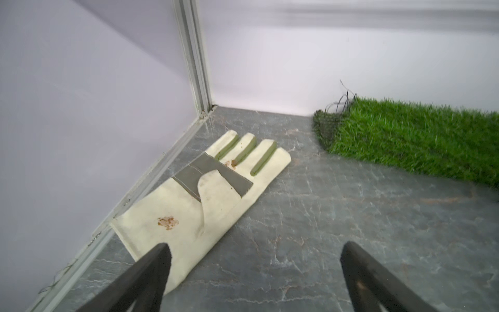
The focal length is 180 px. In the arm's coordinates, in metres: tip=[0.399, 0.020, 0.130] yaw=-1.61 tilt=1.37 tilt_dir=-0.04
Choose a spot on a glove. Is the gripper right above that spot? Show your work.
Glove: pixel (188, 212)
Going straight down, the gripper lands at: (252, 311)
Error right in the image ≈ -0.088 m
Error up in the image ≈ 0.098 m
Image right, in the arm's axes = (cos(yaw), sin(yaw)) = (cos(-1.61), sin(-1.61)) = (-0.039, -0.999)
Image up, in the arm's axes = (-sin(yaw), cos(yaw)) = (0.999, -0.039)
Move = error right · image right + error up · image up = -0.088 · (-0.039, -0.999) + 0.098 · (0.999, -0.039) = (0.101, 0.084) m
Target = tip + move = (0.399, 0.020) + (0.101, 0.084) = (0.500, 0.104) m
Distance to move = √(0.101² + 0.084²) = 0.131 m
Lined up (within 0.02 m)? 0.131 ≥ 0.02, so no
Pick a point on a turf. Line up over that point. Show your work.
Turf: pixel (439, 141)
Going straight down, the gripper lands at: (252, 311)
Error right in the image ≈ 0.294 m
Error up in the image ≈ 0.183 m
Image right, in the arm's axes = (cos(yaw), sin(yaw)) = (cos(-1.61), sin(-1.61)) = (-0.039, -0.999)
Image up, in the arm's axes = (-sin(yaw), cos(yaw)) = (0.999, -0.039)
Move = error right · image right + error up · image up = 0.294 · (-0.039, -0.999) + 0.183 · (0.999, -0.039) = (0.171, -0.301) m
Target = tip + move = (0.399, 0.020) + (0.171, -0.301) = (0.570, -0.281) m
Distance to move = √(0.171² + (-0.301)²) = 0.346 m
Lined up to begin with (within 0.02 m)? 0.346 ≥ 0.02, so no
